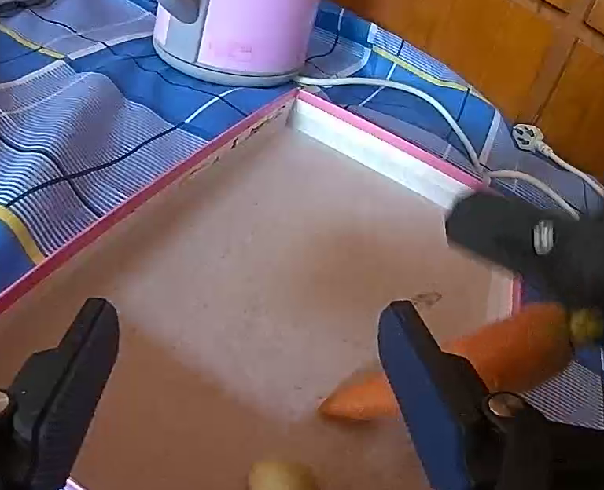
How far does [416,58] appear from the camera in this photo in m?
0.52

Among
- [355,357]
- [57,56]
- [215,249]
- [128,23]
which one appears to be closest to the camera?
[355,357]

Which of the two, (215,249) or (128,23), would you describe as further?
(128,23)

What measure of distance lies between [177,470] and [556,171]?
0.48m

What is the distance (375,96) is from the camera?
1.481ft

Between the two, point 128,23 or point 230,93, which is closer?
point 230,93

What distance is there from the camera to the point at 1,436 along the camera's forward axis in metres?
0.06

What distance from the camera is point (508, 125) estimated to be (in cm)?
51.3

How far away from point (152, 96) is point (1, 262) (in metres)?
0.20

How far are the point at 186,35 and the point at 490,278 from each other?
0.965 feet

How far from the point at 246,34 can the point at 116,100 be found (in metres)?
0.12

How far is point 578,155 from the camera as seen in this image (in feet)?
1.72

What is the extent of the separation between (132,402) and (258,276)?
9.4 centimetres

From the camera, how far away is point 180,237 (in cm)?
23.8

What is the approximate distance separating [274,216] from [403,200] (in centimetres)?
10.7

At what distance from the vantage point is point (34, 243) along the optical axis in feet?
0.64

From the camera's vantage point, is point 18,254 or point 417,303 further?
point 417,303

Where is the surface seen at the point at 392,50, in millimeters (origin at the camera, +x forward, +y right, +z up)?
(515, 108, 218)

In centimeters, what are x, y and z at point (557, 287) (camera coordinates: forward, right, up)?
(10.6, 6.2, -1.2)

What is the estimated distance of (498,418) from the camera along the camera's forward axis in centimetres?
7.8

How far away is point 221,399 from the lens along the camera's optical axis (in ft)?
0.60

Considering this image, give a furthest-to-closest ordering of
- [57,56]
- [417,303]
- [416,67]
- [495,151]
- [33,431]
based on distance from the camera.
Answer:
[416,67] → [495,151] → [57,56] → [417,303] → [33,431]

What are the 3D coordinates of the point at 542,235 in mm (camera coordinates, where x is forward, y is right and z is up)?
(109, 59, 1)
